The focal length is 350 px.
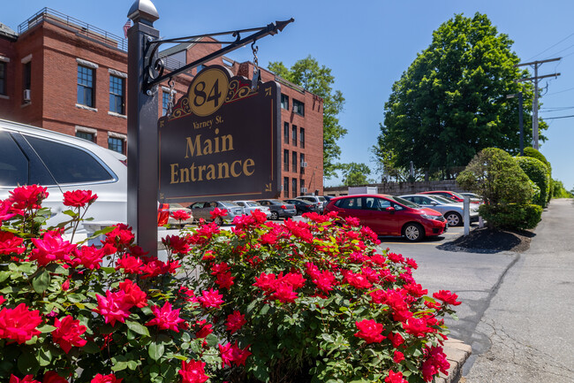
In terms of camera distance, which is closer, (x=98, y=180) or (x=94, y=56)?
(x=98, y=180)

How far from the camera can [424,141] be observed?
3412 cm

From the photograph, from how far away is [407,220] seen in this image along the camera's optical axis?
11.4 m

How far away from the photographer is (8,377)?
1038 mm

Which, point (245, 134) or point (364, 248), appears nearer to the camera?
point (245, 134)

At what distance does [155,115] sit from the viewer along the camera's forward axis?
235cm

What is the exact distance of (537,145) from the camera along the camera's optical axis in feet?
86.0

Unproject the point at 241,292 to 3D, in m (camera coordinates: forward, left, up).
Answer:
(2.04, 0.27, -0.60)

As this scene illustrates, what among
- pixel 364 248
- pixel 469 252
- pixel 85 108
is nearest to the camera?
pixel 364 248

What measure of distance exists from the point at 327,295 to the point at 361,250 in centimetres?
97

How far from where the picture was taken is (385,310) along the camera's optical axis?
1.85 metres

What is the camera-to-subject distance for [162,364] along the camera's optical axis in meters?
1.26

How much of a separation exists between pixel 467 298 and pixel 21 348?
563 centimetres

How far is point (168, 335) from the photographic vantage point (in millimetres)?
1313

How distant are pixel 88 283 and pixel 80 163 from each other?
2.35 metres

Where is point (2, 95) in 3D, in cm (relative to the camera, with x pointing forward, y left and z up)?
(2011, 1659, 555)

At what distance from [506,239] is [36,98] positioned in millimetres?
23002

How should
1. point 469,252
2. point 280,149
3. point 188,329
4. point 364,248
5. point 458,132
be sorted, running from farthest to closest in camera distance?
point 458,132 > point 469,252 > point 364,248 > point 280,149 > point 188,329

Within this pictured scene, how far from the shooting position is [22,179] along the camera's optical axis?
2869 millimetres

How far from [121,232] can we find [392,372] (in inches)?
57.3

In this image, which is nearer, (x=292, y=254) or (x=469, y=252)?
(x=292, y=254)

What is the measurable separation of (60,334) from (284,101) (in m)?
37.7

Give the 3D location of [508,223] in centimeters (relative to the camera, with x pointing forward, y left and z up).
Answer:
(1060, -679, -98)
